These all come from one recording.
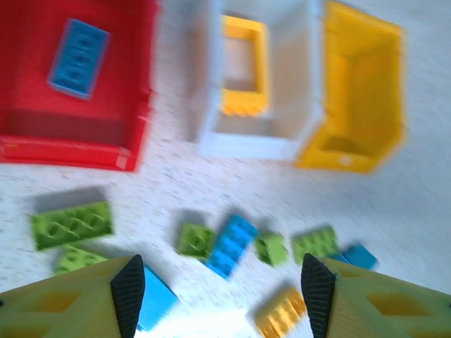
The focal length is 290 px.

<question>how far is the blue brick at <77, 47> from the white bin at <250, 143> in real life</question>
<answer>18.3 centimeters</answer>
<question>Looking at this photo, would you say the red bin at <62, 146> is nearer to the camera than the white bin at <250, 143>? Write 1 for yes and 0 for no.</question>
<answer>1</answer>
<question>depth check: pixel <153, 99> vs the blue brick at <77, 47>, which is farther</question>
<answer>pixel <153, 99></answer>
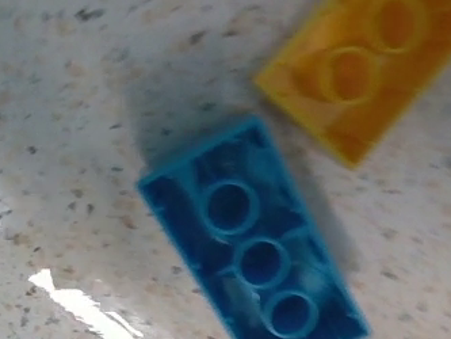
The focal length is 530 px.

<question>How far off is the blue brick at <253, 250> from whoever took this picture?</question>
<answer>12.9 centimeters</answer>
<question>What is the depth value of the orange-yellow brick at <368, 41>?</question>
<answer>12.1 centimeters</answer>
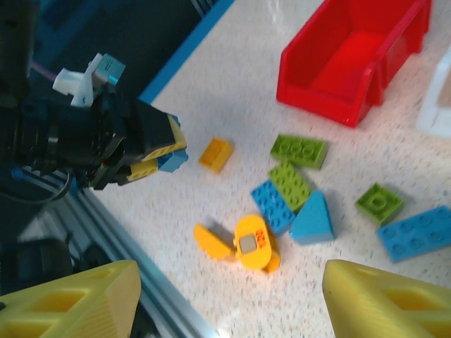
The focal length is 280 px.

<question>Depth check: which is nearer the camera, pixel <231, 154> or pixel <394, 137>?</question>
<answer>pixel <394, 137></answer>
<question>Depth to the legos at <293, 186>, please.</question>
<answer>32.5 centimeters</answer>
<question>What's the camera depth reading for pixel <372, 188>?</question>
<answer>28.2 centimeters</answer>
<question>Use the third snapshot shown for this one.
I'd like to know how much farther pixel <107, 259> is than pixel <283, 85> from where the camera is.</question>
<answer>5.9 centimeters</answer>
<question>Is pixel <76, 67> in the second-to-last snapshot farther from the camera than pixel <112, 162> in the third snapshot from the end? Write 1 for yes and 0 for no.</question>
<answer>0</answer>
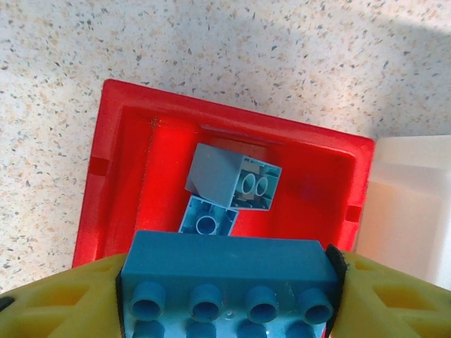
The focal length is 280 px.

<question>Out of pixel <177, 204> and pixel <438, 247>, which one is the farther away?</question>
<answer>pixel <177, 204></answer>
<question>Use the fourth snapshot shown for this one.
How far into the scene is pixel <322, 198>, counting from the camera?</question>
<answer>14.0 centimeters</answer>
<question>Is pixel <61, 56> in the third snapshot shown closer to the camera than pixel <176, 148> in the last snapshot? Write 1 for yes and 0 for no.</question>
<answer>0</answer>
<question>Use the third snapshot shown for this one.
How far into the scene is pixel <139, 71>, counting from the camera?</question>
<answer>63.1 centimeters</answer>
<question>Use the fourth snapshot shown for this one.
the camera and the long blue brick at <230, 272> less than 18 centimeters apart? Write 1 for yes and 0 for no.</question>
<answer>1</answer>
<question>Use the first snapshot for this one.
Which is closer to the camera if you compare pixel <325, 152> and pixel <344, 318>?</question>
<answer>pixel <344, 318></answer>
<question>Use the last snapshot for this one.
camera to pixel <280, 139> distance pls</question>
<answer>11.9 centimeters</answer>
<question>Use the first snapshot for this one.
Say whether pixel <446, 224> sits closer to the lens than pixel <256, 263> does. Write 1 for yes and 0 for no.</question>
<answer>0</answer>
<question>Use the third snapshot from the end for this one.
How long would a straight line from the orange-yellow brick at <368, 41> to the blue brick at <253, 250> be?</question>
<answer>5.6 centimeters</answer>
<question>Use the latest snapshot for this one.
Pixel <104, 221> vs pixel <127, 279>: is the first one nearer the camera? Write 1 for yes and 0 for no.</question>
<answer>0</answer>
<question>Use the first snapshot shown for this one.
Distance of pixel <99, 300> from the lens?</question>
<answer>6.5 centimeters</answer>
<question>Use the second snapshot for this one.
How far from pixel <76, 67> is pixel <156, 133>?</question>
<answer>2.5 centimeters</answer>
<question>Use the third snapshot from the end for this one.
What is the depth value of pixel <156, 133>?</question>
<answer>14.0 centimeters</answer>
